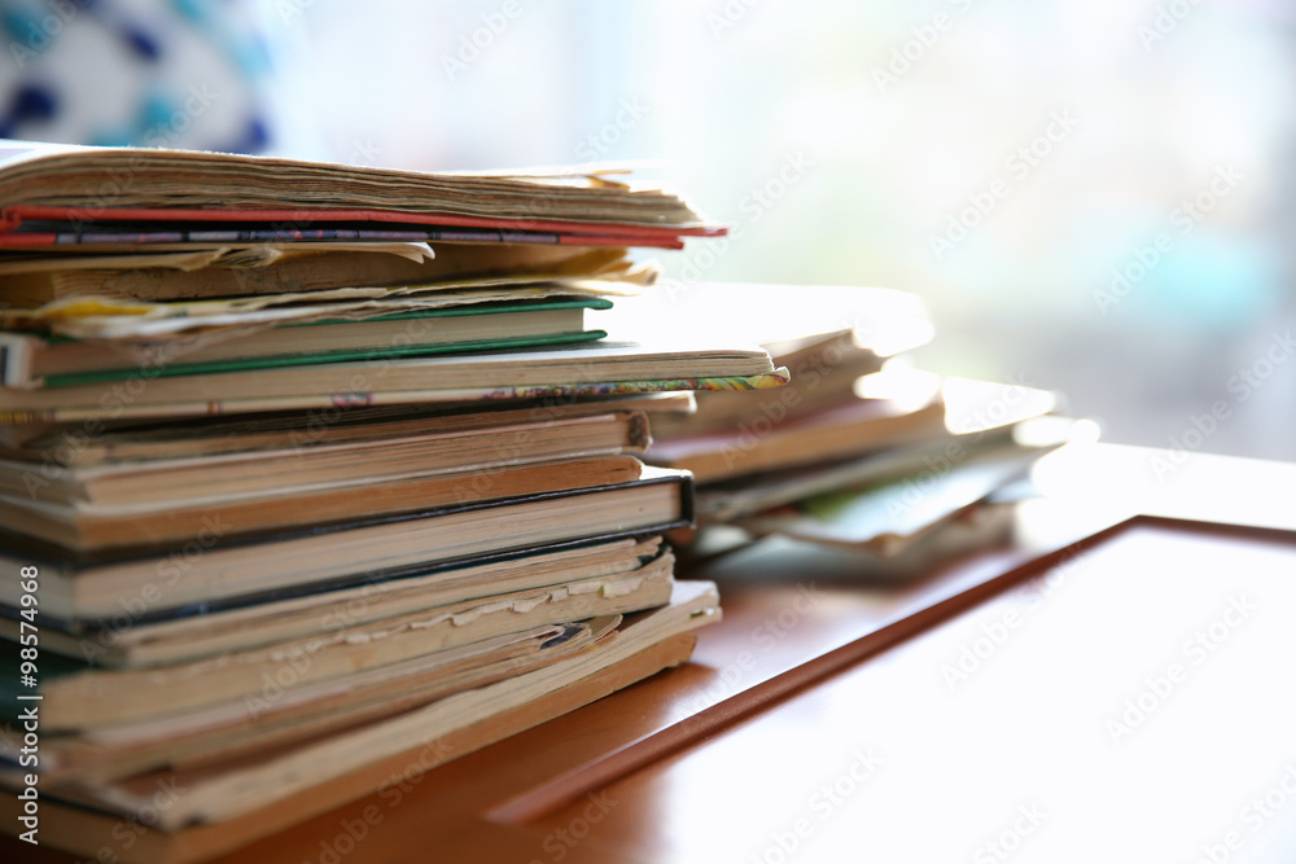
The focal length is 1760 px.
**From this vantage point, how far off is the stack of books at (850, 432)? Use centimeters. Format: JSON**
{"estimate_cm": 68.5}

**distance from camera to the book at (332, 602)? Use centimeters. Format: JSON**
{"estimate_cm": 48.3}

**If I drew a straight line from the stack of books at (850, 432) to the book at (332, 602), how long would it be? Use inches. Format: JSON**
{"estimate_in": 10.4}

